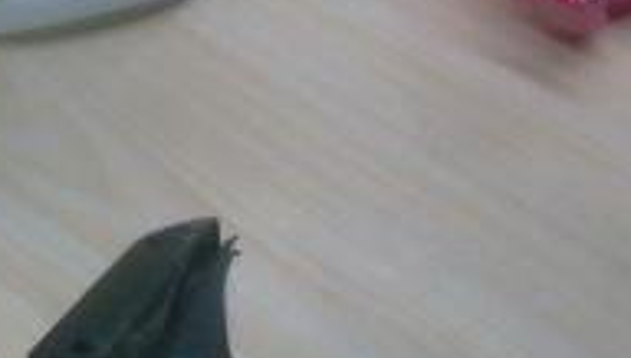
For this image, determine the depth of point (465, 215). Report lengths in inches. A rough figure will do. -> 6
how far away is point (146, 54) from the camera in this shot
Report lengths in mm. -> 191
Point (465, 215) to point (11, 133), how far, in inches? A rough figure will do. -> 4
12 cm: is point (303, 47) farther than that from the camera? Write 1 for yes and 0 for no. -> 1
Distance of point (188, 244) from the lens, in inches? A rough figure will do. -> 4
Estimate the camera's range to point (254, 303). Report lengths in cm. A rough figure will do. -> 15
